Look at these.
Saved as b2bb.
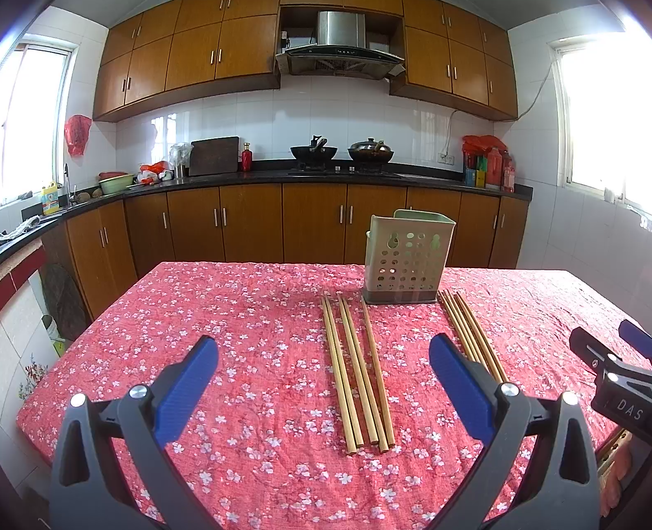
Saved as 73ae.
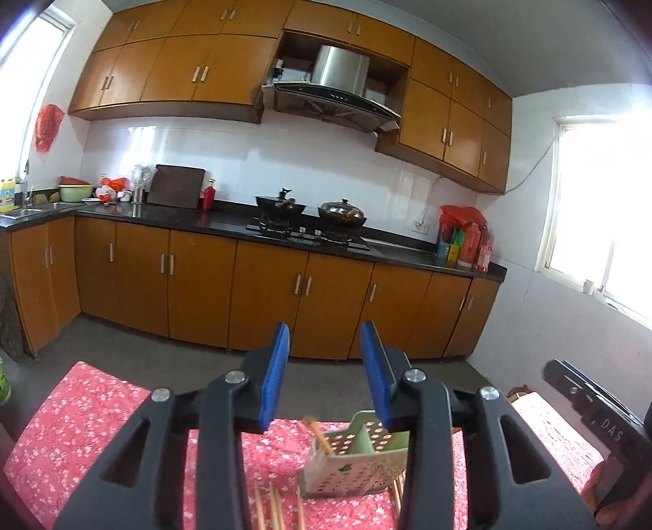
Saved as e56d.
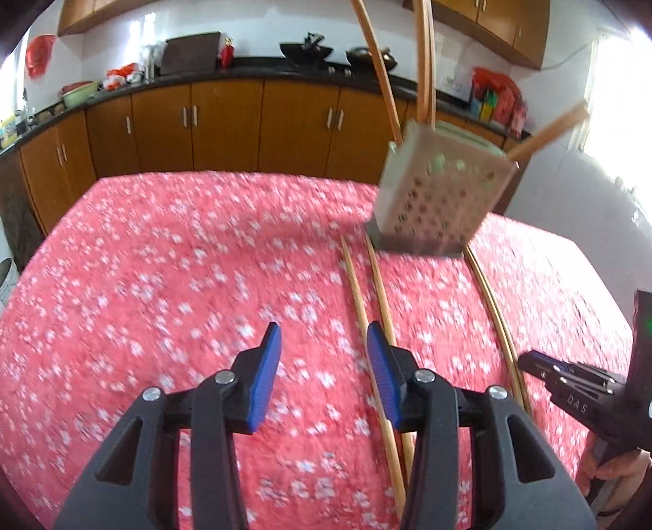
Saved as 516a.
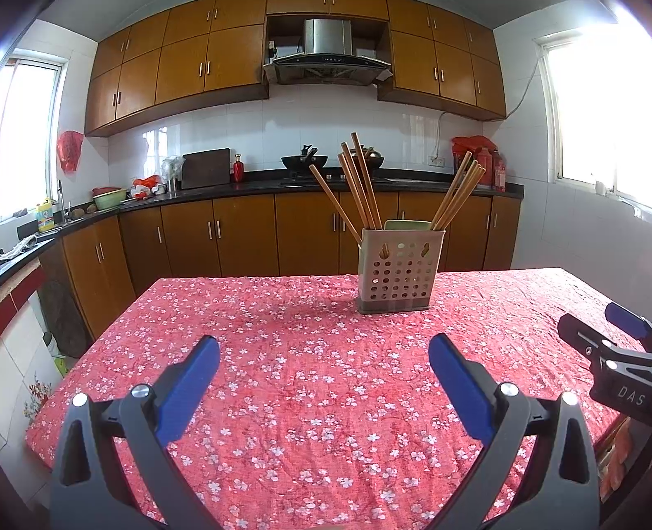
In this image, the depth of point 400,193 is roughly 1.5 m.
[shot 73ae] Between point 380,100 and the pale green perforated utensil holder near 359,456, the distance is 2.2 m.
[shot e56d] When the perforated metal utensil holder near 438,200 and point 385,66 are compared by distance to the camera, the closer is the perforated metal utensil holder near 438,200.
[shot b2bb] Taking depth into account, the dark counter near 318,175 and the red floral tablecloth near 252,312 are 1.2 m apart.
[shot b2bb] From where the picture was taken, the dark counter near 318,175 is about 1.4 m away.
